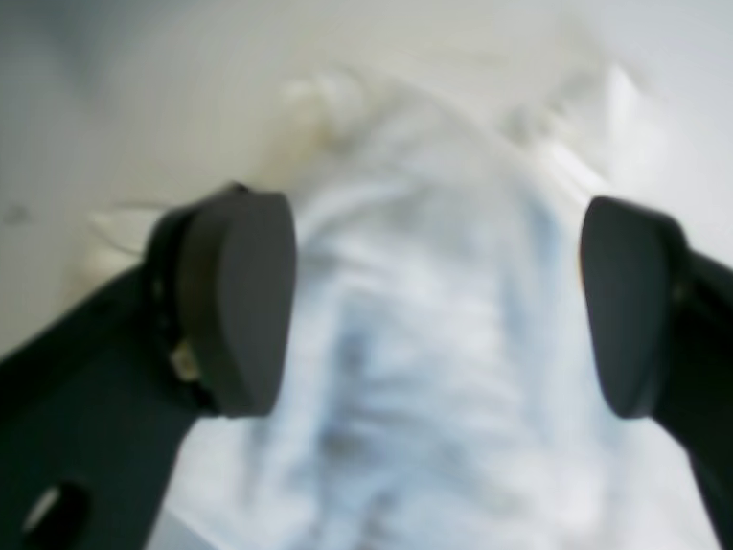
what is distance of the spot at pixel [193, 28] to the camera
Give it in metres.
0.334m.
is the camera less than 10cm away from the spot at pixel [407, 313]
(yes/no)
No.
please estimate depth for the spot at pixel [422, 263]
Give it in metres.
0.251m.
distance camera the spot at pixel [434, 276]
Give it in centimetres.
24.9cm.
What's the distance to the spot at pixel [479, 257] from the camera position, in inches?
9.7in.
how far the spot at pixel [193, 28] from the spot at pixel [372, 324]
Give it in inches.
8.7in.
